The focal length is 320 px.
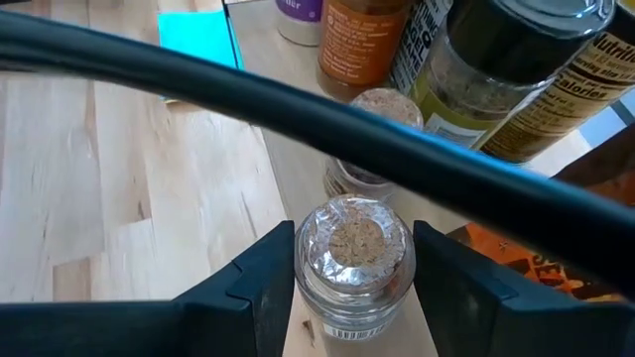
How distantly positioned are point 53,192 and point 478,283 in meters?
0.387

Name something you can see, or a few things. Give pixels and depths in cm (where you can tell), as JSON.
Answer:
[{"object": "cork-topped jar", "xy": [390, 102], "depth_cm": 12.8}, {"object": "thick black cable", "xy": [298, 100]}, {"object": "small clear glass jar", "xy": [354, 260]}]

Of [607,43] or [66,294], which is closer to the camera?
[607,43]

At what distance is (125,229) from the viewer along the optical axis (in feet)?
0.995

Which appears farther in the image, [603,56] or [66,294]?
[66,294]

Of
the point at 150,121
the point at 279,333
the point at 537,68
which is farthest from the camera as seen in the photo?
the point at 150,121

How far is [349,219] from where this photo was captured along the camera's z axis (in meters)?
0.098

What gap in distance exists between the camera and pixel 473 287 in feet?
0.217

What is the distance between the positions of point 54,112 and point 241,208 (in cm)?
23.9

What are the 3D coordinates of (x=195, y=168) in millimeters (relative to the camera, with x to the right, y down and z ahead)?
(-133, -13, 335)

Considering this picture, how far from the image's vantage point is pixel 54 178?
1.043ft

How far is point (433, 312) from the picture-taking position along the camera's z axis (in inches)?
3.36

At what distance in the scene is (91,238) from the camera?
29.7 cm

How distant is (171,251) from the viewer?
0.299 metres

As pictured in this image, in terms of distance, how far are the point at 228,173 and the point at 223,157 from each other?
0.020 metres

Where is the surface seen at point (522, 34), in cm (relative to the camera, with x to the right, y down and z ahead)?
(5.9, -4.4, 9.5)

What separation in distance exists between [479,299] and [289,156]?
0.134 m

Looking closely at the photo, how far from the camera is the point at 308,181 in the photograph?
0.579ft
